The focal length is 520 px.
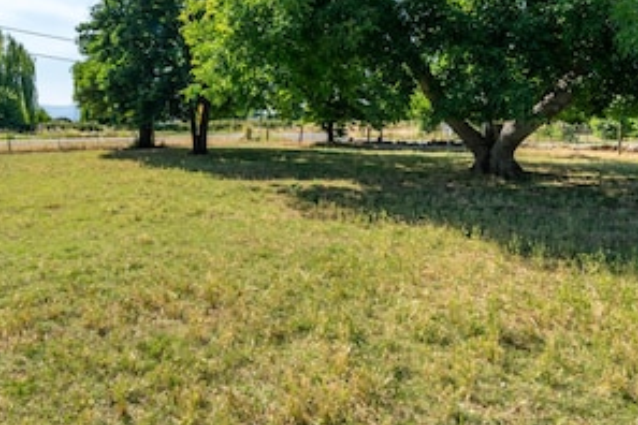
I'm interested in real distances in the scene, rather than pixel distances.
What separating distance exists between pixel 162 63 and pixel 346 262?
17.2 m

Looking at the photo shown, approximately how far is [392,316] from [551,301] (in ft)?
5.13

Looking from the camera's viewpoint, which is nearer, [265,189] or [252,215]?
[252,215]

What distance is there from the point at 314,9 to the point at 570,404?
28.6 feet

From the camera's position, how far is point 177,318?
4782 millimetres

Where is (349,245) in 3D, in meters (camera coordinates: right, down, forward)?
(0.32, 0.40, 7.51)

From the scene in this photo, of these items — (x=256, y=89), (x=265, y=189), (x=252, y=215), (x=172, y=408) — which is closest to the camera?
(x=172, y=408)

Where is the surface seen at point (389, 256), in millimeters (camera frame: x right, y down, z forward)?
(786, 484, 6960)

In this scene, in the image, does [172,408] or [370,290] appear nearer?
[172,408]

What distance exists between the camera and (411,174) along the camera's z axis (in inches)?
648

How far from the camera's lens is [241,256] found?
6.74m

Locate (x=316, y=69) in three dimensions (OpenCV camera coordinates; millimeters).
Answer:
(-133, -3476, 12438)

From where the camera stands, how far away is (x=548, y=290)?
5.94 metres

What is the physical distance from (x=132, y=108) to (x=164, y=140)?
12.8 m

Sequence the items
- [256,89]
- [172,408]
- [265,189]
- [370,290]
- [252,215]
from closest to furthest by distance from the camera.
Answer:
[172,408], [370,290], [252,215], [265,189], [256,89]

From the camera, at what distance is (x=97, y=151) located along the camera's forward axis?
2411cm

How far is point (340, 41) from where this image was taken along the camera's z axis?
10444 mm

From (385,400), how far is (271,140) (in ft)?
116

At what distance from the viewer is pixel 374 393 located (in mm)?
3755

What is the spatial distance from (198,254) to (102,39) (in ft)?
59.2

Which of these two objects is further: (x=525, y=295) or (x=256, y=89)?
(x=256, y=89)

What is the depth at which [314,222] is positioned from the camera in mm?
9002

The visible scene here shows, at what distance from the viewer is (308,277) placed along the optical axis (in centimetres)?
600
